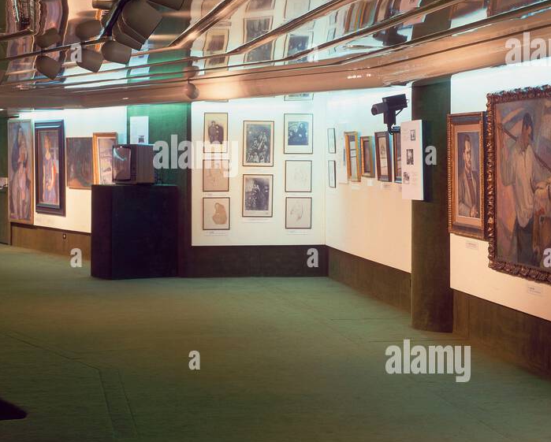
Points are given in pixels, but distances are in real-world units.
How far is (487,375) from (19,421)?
4.00 m

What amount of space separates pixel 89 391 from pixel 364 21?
3584 mm

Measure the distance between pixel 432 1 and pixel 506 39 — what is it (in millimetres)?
1627

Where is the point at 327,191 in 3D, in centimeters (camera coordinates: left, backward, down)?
(-76, -1443, -43)

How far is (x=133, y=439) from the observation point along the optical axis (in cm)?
623

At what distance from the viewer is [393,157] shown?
38.2ft

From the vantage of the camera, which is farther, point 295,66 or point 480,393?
point 295,66

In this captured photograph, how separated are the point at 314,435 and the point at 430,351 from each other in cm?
299

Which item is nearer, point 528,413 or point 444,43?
point 528,413

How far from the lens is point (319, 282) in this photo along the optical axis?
13974mm

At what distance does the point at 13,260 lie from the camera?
16.6 metres

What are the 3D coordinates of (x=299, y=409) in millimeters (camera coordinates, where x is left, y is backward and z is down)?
(-174, -7151, 1377)

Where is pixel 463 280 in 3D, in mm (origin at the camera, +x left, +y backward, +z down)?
(-1867, -9842, 594)

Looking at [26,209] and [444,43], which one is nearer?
[444,43]

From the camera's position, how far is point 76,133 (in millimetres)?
17192

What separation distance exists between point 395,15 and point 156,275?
8.06 metres

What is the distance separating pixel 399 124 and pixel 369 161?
36.4 inches

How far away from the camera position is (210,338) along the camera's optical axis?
974cm

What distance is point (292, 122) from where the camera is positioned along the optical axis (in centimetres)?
1442

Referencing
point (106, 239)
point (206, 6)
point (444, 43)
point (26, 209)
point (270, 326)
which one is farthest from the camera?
point (26, 209)

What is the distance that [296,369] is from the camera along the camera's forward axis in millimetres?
8420

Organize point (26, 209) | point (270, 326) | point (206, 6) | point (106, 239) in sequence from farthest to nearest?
1. point (26, 209)
2. point (106, 239)
3. point (270, 326)
4. point (206, 6)

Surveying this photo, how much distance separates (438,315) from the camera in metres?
10.2
